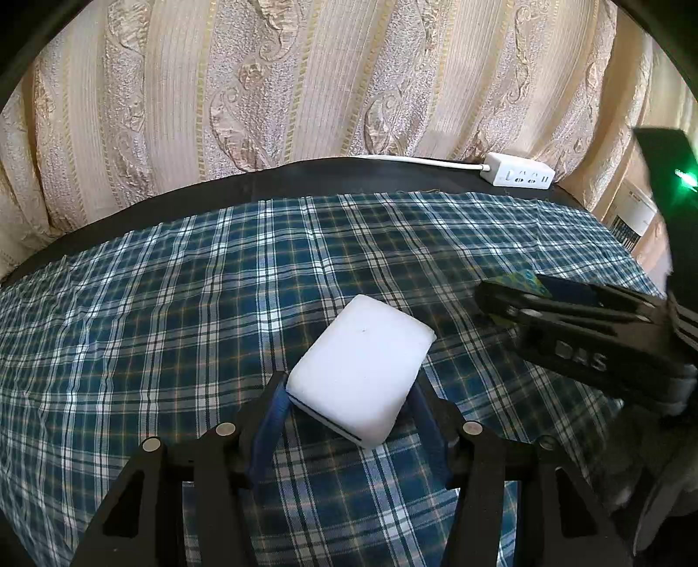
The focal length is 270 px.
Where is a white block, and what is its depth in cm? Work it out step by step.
Position in the image: (352, 380)
Edges: (315, 341), (407, 393)
Apparent span = sqrt((407 - 315)**2 + (393 - 341)**2) = 106 px
Actual span ~ 4.4 cm
Distance from the camera = focal length * actual span / apparent span = 270 * 4.4 / 106 = 11.2 cm
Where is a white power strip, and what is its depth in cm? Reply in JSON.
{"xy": [507, 170], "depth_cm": 30.6}
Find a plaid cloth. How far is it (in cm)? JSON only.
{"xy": [153, 331], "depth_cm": 13.8}
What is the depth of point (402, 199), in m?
0.254
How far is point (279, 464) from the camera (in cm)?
10.2
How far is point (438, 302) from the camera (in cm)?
16.9
